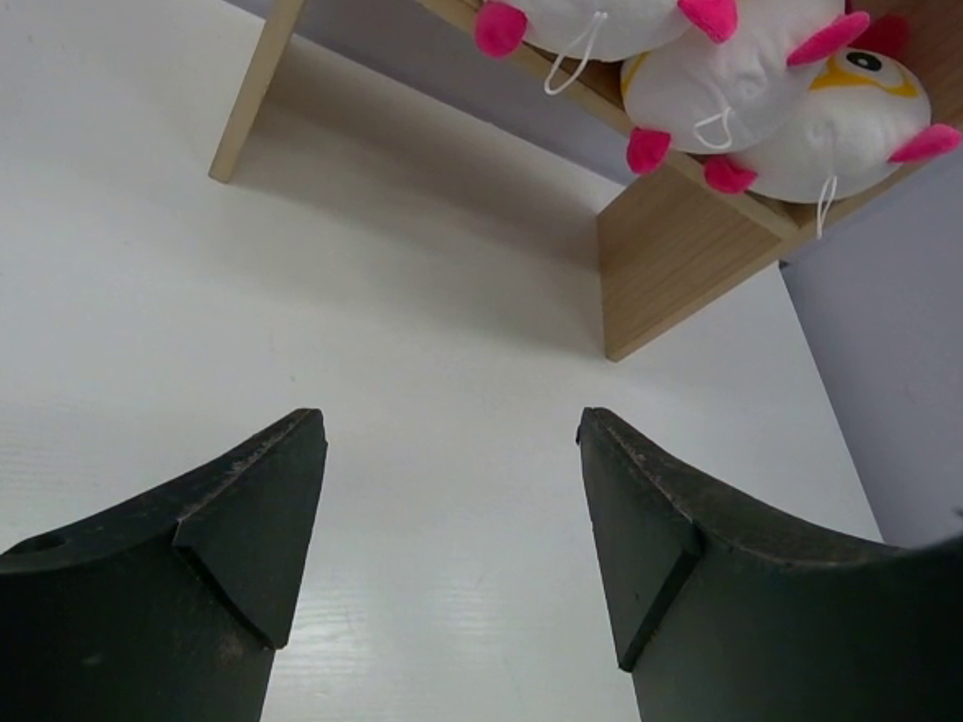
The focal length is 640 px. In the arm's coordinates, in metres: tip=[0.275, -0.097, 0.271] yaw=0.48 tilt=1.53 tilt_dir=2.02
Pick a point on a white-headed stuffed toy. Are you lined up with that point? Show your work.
White-headed stuffed toy: at (699, 95)
Spot straight below the gripper: (195, 635)
Error right in the picture ≈ 0.143 m
Error up in the picture ≈ 0.237 m
Picture right, in the arm's axes = (cos(yaw), sin(yaw)) = (cos(0.48), sin(0.48)) = (0.887, 0.462)
Picture up, in the arm's axes = (-sin(yaw), cos(yaw)) = (-0.462, 0.887)
Move = error right · picture right + error up · picture up = 0.143 · (0.887, 0.462) + 0.237 · (-0.462, 0.887) = (0.017, 0.276) m
New position = tip + move = (0.275, -0.097) + (0.017, 0.276) = (0.292, 0.179) m
Length of the move = √(0.017² + 0.276²) = 0.277 m
Lined up (within 0.02 m)? 0.277 ≥ 0.02, so no
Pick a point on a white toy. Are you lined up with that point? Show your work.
White toy: at (860, 123)
Spot straight below the gripper: (195, 635)
Error right in the picture ≈ 0.249 m
Error up in the picture ≈ 0.254 m
Picture right, in the arm's axes = (cos(yaw), sin(yaw)) = (cos(0.48), sin(0.48)) = (0.887, 0.462)
Picture up, in the arm's axes = (-sin(yaw), cos(yaw)) = (-0.462, 0.887)
Move = error right · picture right + error up · picture up = 0.249 · (0.887, 0.462) + 0.254 · (-0.462, 0.887) = (0.104, 0.340) m
New position = tip + move = (0.275, -0.097) + (0.104, 0.340) = (0.379, 0.243) m
Length of the move = √(0.104² + 0.340²) = 0.356 m
Lined up (within 0.02 m)? 0.356 ≥ 0.02, so no
